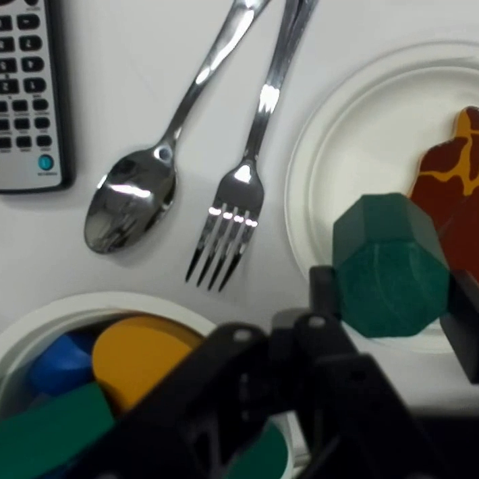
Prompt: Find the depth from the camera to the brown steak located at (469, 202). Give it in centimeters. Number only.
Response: 23.9

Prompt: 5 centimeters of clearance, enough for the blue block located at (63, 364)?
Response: Yes.

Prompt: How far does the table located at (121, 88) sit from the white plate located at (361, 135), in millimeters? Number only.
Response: 127

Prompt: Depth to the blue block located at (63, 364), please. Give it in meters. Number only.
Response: 0.232

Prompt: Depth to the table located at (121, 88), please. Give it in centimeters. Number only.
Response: 25.7

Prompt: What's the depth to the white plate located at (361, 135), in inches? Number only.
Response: 9.8

